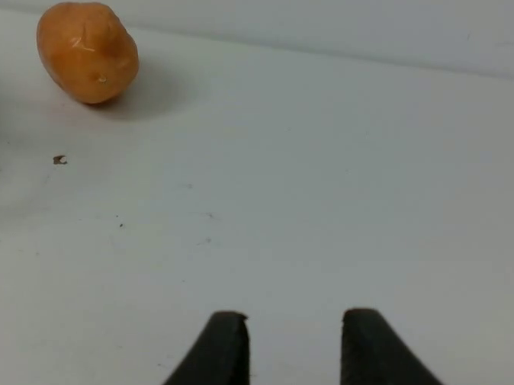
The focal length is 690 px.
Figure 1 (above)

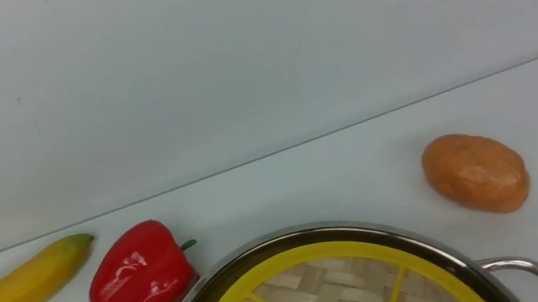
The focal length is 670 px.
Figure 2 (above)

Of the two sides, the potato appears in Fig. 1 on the left.
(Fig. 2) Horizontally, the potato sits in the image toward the right.
